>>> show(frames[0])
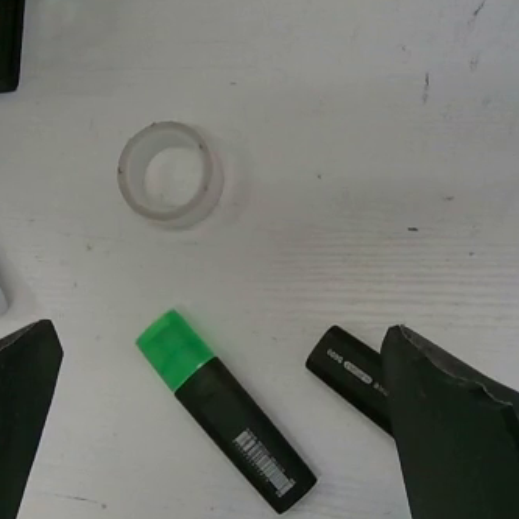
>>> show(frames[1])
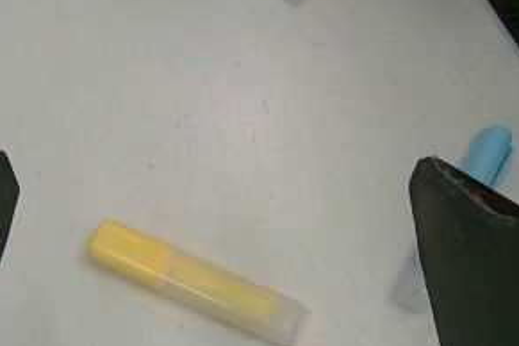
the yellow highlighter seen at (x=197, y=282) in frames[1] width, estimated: 0.024 metres.
